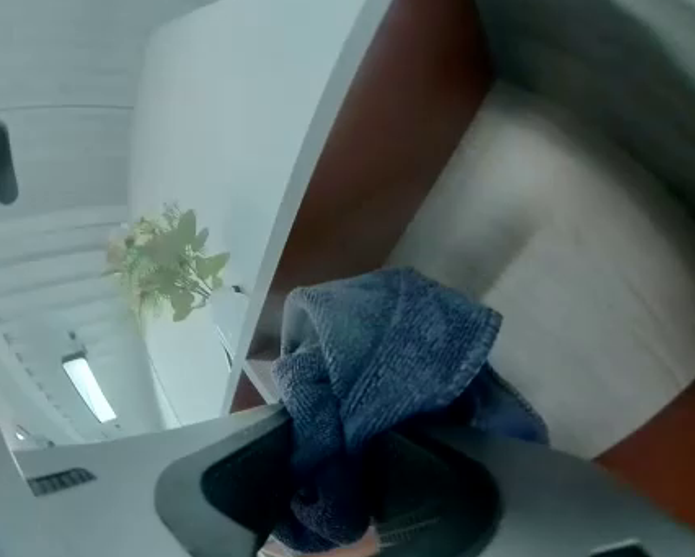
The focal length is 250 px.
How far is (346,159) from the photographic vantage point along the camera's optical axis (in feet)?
0.367

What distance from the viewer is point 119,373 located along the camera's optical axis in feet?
4.567

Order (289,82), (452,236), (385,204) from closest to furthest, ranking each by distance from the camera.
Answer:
(385,204) < (452,236) < (289,82)

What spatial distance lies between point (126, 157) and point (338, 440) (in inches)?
65.56

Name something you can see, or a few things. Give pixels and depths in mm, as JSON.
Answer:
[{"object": "cloth", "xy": [387, 361], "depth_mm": 79}]

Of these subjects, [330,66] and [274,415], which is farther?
[330,66]

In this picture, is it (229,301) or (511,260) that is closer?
(511,260)

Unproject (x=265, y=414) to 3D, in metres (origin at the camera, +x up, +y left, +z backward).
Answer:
(-0.050, 0.030, -0.081)

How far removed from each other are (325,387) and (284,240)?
2.84 inches

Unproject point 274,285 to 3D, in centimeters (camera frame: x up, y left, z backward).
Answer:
(-0.4, 4.1, -13.6)

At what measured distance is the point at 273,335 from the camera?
0.554 ft

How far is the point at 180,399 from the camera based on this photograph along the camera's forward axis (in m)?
1.001

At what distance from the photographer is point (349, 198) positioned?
135 millimetres

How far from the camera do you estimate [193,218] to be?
29.2 cm

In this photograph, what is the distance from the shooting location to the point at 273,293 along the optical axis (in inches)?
5.53

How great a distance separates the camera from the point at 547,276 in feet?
0.516

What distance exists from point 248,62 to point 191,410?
1.226 meters

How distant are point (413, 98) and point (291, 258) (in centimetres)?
11.0
